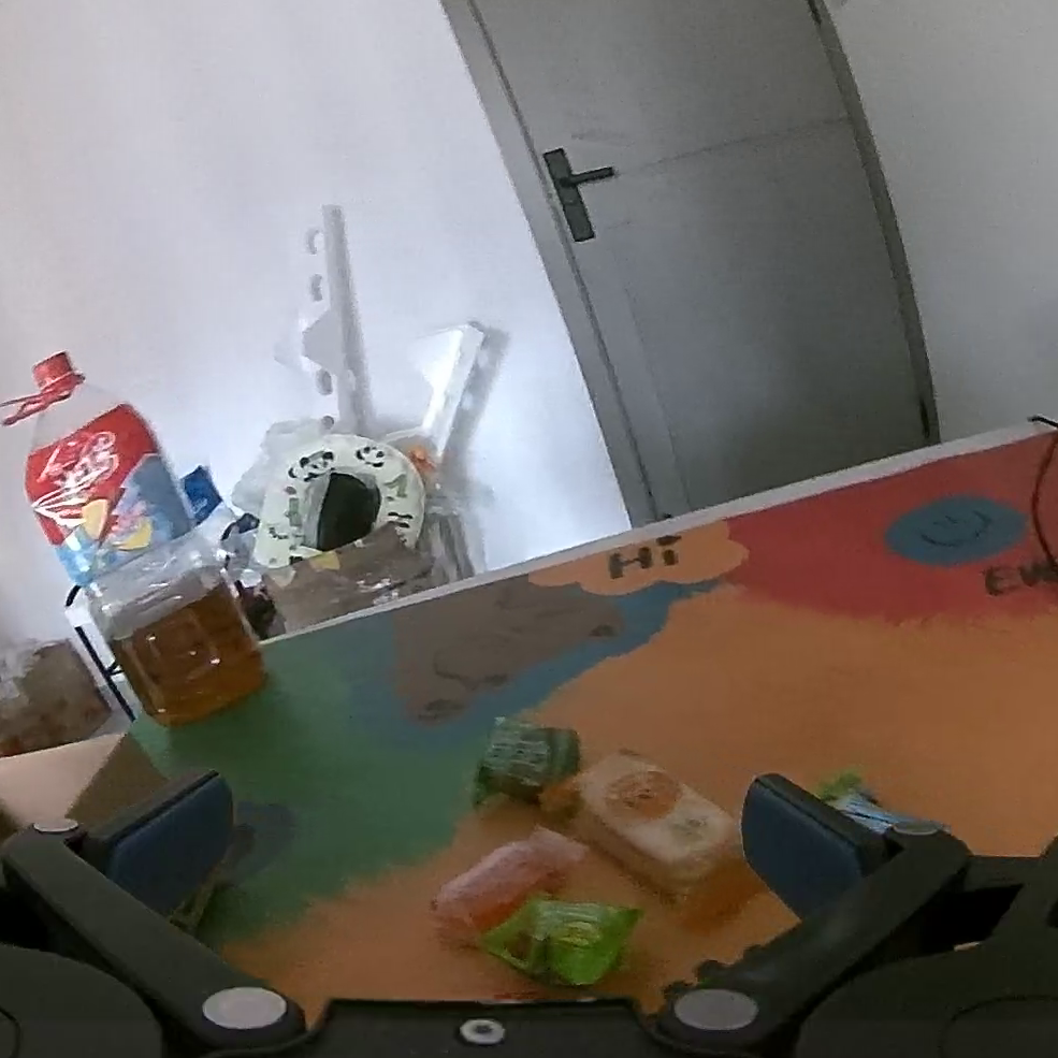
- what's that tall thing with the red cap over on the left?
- a large plastic bottle
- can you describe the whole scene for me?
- a tabletop painted in orange, green, red and blue has several small wrapped packets lying between two dark gripper fingers. a big plastic bottle part full of brown liquid is on the left, near some clutter and a round panda-patterned item. behind it all are a pale wall and a closed grey door with a dark handle.
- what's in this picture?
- a gripper is reaching over a colourful painted table with some small wrapped packets on it, with a big bottle and a grey door further back.
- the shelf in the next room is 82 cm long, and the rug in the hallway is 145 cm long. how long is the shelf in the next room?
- 82 cm
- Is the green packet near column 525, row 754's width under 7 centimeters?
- Yes.
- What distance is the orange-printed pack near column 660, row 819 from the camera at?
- Roughly 30.3 centimeters.
